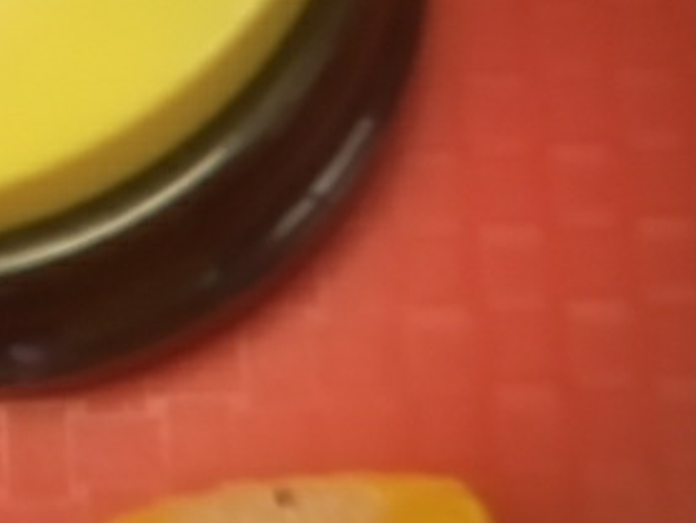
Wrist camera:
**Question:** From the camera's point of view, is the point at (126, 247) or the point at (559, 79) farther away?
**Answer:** The point at (559, 79).

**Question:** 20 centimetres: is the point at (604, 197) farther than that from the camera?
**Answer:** No.

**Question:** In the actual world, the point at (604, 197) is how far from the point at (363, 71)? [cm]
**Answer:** 3.1 centimetres.

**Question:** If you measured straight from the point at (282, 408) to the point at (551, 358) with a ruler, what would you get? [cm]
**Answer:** 2.8 centimetres.

